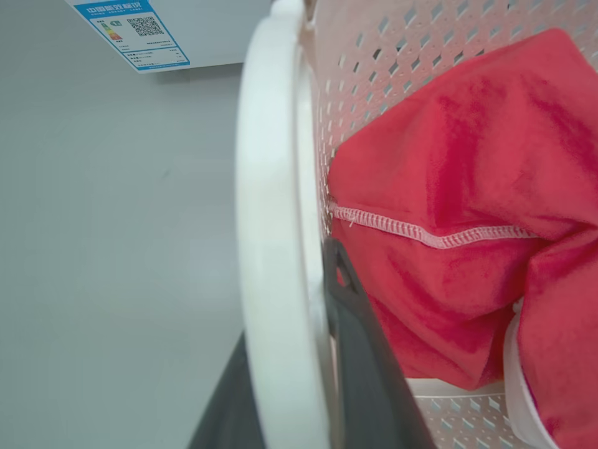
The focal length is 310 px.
Operator: I want to know how far pixel (468,149) is from the camera. Report lengths in inches. Leave out the unit.
Robot: 5.5
Operator: Roughly how far is pixel (468,149) from pixel (418,333) in the actual scene in inches? Leave out the unit.
Robot: 3.6
Operator: Distance from camera to pixel (379,171): does it exceed 13 inches?
Robot: No.
